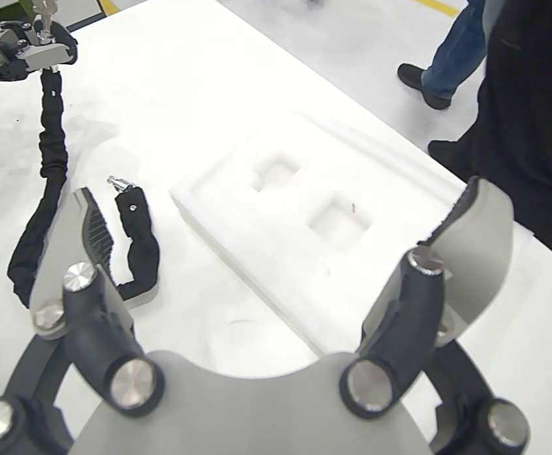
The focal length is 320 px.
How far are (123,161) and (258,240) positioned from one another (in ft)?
0.761

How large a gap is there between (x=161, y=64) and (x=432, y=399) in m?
0.566

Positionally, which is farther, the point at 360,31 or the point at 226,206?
the point at 360,31

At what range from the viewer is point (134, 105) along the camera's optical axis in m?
0.448

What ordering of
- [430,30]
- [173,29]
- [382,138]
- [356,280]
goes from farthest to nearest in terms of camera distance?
[430,30]
[173,29]
[382,138]
[356,280]

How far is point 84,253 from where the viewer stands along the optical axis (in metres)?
0.090

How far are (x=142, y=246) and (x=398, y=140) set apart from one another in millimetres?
330

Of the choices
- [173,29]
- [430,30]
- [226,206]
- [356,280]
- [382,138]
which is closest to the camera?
[356,280]

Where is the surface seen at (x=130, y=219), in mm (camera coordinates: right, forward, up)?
(-169, 355, 7)

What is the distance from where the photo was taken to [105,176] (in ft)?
1.304

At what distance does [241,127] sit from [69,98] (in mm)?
304

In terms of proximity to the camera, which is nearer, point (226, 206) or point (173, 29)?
point (226, 206)

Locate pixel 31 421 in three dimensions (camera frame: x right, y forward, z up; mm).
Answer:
(-53, 70, -43)

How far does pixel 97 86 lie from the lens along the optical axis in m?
0.473

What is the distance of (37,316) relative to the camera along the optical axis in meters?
0.080

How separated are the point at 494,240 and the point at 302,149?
0.950 ft

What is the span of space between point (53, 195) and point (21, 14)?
42.53 inches

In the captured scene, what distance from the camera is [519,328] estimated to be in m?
0.300

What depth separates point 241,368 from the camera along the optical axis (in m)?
0.303

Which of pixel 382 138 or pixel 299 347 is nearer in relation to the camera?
pixel 299 347

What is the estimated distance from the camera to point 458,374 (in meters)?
0.085

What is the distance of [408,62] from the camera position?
1352 mm

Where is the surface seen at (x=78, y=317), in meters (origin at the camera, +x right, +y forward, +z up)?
(-0.047, 0.075, -0.021)
